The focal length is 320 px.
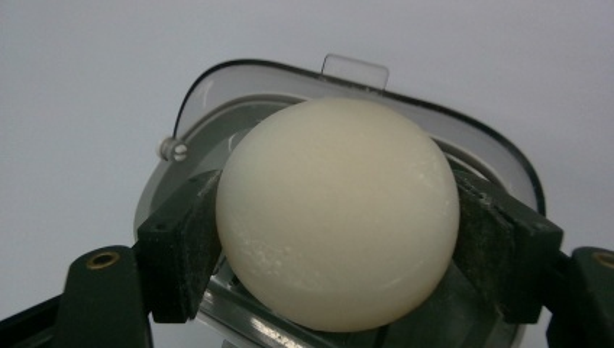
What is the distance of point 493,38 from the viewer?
0.16 m

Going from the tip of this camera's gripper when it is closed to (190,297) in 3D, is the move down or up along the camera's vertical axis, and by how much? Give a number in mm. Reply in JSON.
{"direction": "down", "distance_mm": 21}

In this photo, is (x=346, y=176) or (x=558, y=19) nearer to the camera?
(x=346, y=176)

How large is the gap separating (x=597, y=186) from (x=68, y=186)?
274 mm

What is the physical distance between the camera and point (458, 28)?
0.16 metres

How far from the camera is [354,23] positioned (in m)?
0.18

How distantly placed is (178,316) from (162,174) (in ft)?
0.17

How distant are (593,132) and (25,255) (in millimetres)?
300

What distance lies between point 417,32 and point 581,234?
119 mm

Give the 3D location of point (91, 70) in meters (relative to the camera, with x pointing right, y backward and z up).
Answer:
(-0.153, -0.222, 0.073)

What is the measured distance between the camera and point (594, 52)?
14.2 cm

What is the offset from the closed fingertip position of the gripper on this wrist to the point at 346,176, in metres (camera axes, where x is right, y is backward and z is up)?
(0.001, 0.039, 0.006)

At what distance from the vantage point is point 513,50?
0.15 metres

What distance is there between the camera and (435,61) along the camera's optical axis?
0.524 feet

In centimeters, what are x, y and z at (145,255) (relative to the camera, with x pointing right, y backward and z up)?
(-3.4, -6.5, -1.7)

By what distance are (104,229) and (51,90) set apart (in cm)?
12.6

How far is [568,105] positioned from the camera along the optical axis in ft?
0.45

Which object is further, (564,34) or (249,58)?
(249,58)

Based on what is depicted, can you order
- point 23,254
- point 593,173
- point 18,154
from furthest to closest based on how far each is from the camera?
point 18,154, point 23,254, point 593,173

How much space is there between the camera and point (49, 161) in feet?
0.67

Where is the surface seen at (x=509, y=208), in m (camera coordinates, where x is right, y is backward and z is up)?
(0.047, -0.073, -0.008)

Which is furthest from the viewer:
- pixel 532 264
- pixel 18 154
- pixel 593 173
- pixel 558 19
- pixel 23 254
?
pixel 18 154

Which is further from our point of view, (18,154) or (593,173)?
(18,154)

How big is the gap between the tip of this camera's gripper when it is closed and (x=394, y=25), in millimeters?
113

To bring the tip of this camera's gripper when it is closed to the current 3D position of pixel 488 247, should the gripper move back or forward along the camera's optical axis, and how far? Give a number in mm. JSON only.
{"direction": "back", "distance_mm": 37}

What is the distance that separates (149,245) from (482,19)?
0.18 metres

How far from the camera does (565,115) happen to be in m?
0.14
